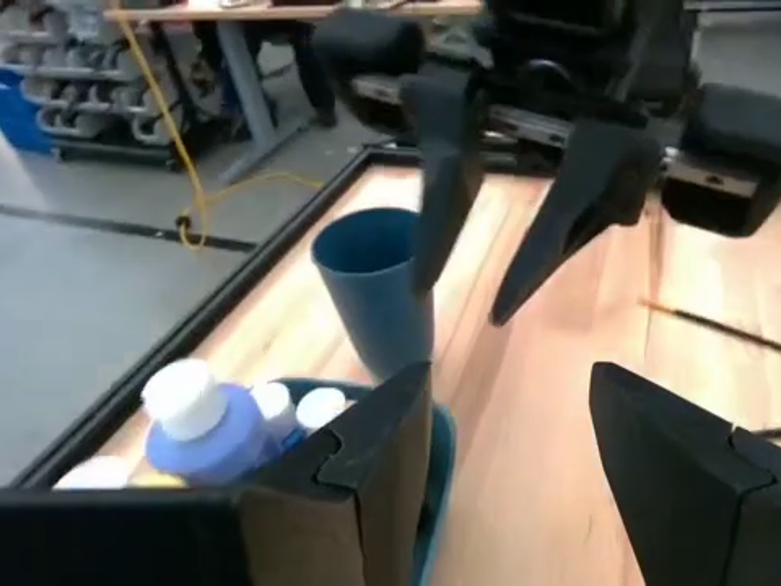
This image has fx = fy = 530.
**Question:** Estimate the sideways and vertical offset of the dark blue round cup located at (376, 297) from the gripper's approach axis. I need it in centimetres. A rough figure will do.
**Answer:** Move 7 cm to the left and 6 cm down.

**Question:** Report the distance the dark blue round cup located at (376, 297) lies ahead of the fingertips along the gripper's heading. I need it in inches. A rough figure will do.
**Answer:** 9 in ahead.

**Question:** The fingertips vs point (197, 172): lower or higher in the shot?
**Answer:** In the shot, the fingertips appear lower than point (197, 172).

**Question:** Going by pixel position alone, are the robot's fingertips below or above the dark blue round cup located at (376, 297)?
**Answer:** The robot's fingertips appear below the dark blue round cup located at (376, 297) in the camera image.

